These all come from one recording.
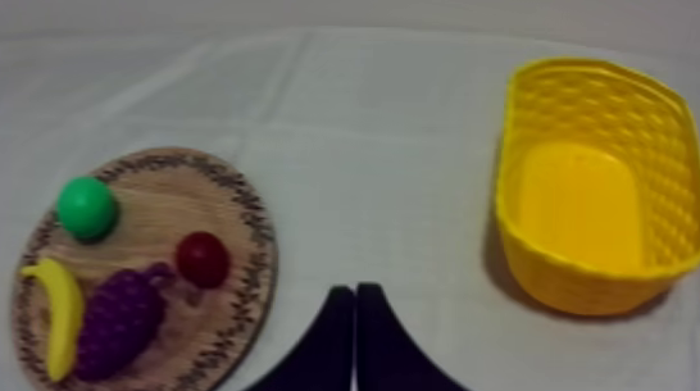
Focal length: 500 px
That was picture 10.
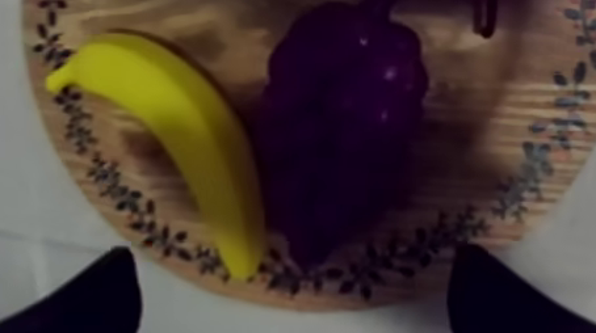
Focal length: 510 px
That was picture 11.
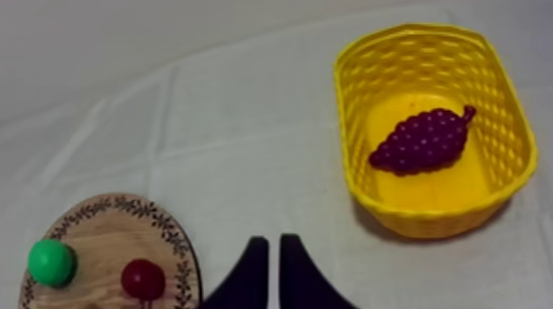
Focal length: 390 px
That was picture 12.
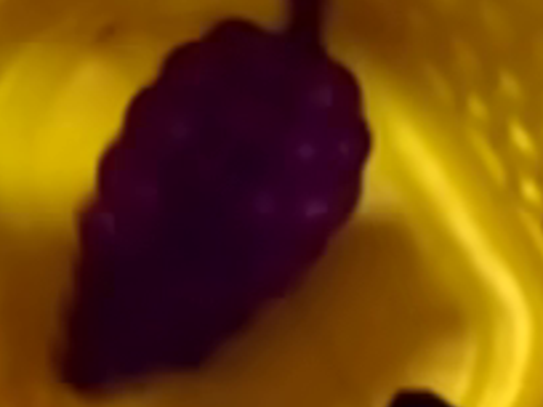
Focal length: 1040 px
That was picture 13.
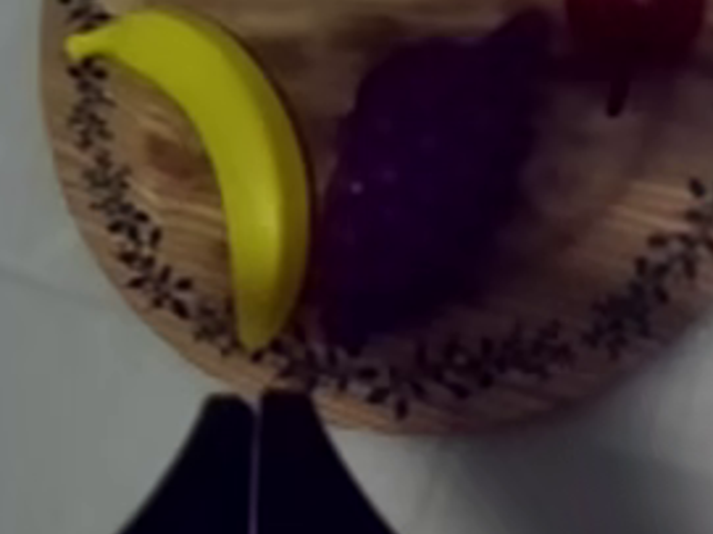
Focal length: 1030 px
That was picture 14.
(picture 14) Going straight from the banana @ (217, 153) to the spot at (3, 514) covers two hundred five millimetres.
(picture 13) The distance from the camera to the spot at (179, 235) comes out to two hundred eighty-two millimetres.
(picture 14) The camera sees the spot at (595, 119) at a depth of three hundred fifty-eight millimetres.
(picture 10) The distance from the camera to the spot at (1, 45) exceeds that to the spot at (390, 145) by two hundred fifty-five millimetres.
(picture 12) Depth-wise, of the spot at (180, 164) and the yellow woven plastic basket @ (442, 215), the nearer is the yellow woven plastic basket @ (442, 215).
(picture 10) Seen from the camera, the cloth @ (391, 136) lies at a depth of five hundred twenty-one millimetres.
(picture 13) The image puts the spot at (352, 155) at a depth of two hundred eighty-nine millimetres.
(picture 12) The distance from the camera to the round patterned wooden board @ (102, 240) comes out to four hundred seventy-four millimetres.
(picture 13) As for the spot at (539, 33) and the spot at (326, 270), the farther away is the spot at (326, 270).
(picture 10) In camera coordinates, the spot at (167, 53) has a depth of six hundred fifty-three millimetres.
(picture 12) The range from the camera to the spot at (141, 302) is four hundred fifteen millimetres.
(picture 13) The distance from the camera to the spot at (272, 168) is two hundred eighty millimetres.
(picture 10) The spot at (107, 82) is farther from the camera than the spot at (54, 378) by two hundred sixty-three millimetres.
